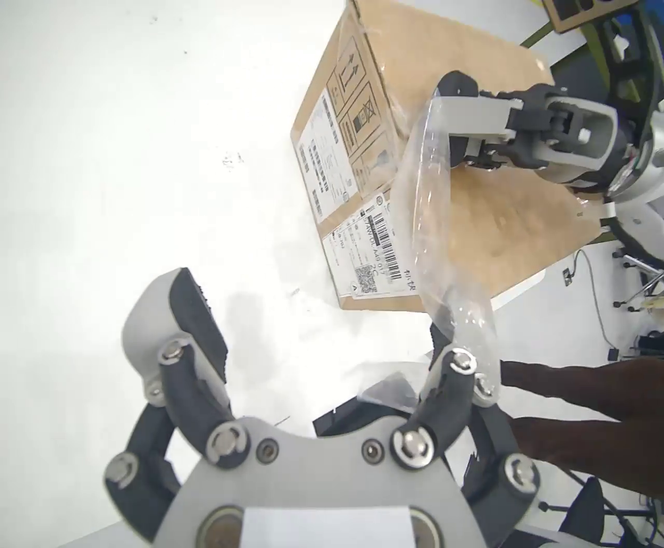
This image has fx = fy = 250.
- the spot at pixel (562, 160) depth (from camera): 14.6 centimeters
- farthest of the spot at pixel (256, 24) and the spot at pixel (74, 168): the spot at pixel (256, 24)
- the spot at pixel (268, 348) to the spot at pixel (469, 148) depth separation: 10.3 centimeters
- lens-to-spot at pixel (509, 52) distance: 24.3 centimeters
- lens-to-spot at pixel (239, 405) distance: 25.5 centimeters
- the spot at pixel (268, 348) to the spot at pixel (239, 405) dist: 6.4 centimeters
